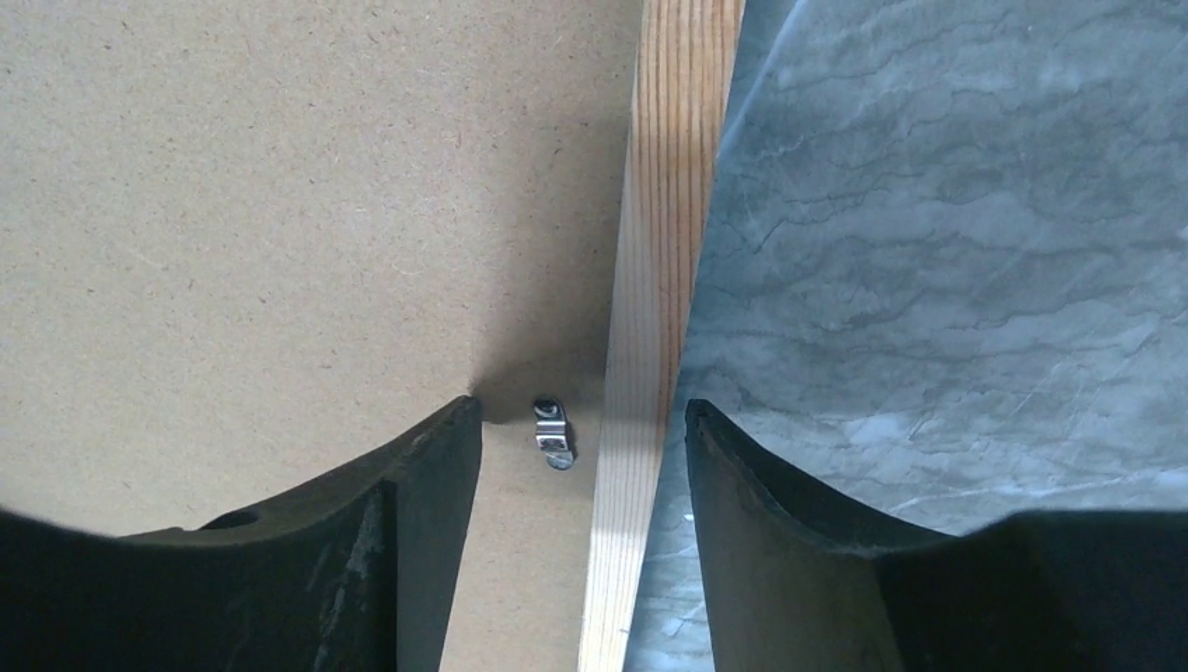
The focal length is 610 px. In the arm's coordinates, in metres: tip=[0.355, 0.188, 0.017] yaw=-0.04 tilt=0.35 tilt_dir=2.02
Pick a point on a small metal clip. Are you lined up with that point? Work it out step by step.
Small metal clip: pixel (555, 444)
Going straight down, the gripper lands at: (584, 401)
Error right in the image ≈ -0.007 m
Error up in the image ≈ -0.013 m
Image right, in the arm's axes = (cos(yaw), sin(yaw)) = (cos(-0.04), sin(-0.04)) = (0.999, -0.040)
Image up, in the arm's axes = (-sin(yaw), cos(yaw)) = (0.040, 0.999)
Move = error right × image right + error up × image up = -0.007 × (0.999, -0.040) + (-0.013) × (0.040, 0.999) = (-0.008, -0.013) m
Target = tip + move = (0.355, 0.188) + (-0.008, -0.013) = (0.347, 0.175) m
Length of the move = √((-0.008)² + (-0.013)²) = 0.015 m
Lined up (within 0.02 m)? 0.015 < 0.02, so yes
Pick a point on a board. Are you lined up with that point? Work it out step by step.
Board: pixel (674, 167)
Going straight down, the gripper lands at: (584, 401)
Error right in the image ≈ 0.019 m
Error up in the image ≈ 0.062 m
Image right, in the arm's axes = (cos(yaw), sin(yaw)) = (cos(-0.04), sin(-0.04)) = (0.999, -0.040)
Image up, in the arm's axes = (-sin(yaw), cos(yaw)) = (0.040, 0.999)
Move = error right × image right + error up × image up = 0.019 × (0.999, -0.040) + 0.062 × (0.040, 0.999) = (0.021, 0.061) m
Target = tip + move = (0.355, 0.188) + (0.021, 0.061) = (0.376, 0.249) m
Length of the move = √(0.021² + 0.061²) = 0.065 m
Lined up (within 0.02 m)? 0.065 ≥ 0.02, so no
